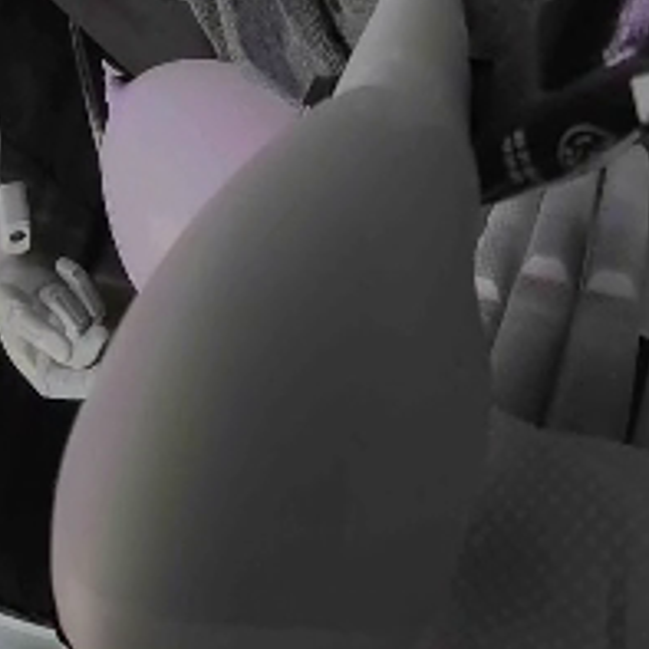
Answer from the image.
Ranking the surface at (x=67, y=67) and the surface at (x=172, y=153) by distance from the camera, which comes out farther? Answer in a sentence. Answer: Out of the surface at (x=67, y=67) and the surface at (x=172, y=153), the one further from the camera is the surface at (x=67, y=67).
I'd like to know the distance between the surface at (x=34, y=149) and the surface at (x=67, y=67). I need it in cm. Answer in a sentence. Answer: The distance of the surface at (x=34, y=149) from the surface at (x=67, y=67) is about 20.1 cm.
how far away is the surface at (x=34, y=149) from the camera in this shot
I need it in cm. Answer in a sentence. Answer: The distance between the lens and the surface at (x=34, y=149) is 104.5 cm.
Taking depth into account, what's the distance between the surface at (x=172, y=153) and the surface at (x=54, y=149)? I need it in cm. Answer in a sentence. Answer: A string stretched from the surface at (x=172, y=153) to the surface at (x=54, y=149) would measure 110.1 cm.
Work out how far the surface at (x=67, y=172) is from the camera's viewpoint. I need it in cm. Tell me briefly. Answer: The depth at the surface at (x=67, y=172) is 111.1 cm.
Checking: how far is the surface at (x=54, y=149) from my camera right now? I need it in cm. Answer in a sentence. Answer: The surface at (x=54, y=149) lies at roughly 107.1 cm from the camera.
